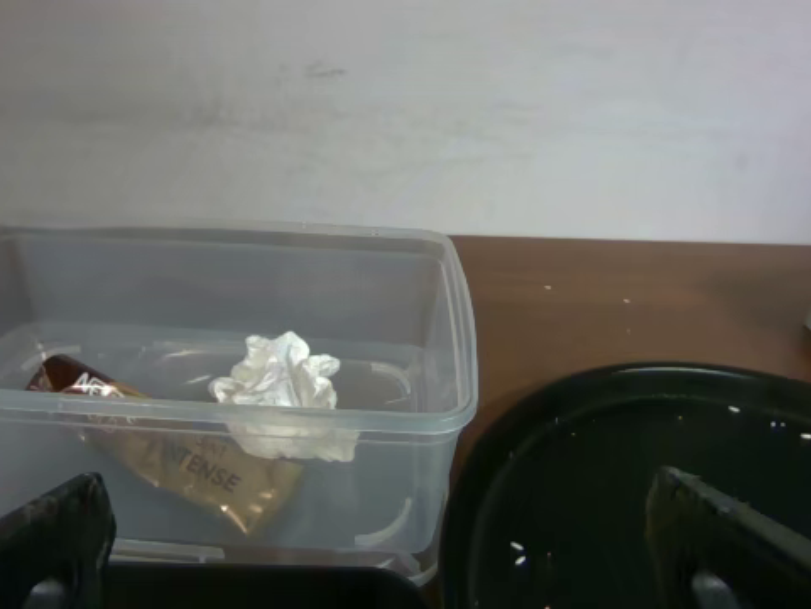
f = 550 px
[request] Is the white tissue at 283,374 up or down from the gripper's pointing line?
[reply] down
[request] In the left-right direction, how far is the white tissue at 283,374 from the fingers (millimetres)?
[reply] left: 58
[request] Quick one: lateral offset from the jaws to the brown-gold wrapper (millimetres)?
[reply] left: 81
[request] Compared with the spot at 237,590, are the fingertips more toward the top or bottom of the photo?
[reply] top
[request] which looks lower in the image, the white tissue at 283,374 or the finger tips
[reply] the finger tips
